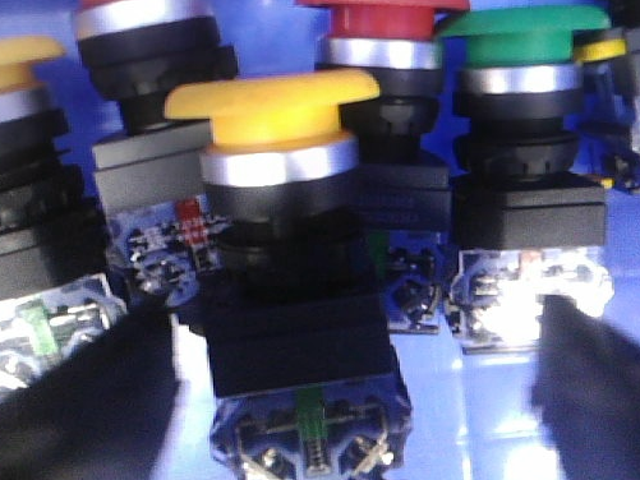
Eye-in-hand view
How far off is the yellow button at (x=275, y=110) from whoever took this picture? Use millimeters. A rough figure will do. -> 109 mm
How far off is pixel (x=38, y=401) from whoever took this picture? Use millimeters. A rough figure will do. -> 81 mm
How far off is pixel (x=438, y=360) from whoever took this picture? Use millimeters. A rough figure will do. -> 184 mm
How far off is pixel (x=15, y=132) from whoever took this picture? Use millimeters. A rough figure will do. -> 122 mm
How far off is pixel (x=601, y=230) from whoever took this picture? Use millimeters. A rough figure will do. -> 129 mm
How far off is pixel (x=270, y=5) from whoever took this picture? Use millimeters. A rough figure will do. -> 161 mm
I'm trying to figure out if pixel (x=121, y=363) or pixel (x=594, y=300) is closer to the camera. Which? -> pixel (x=121, y=363)
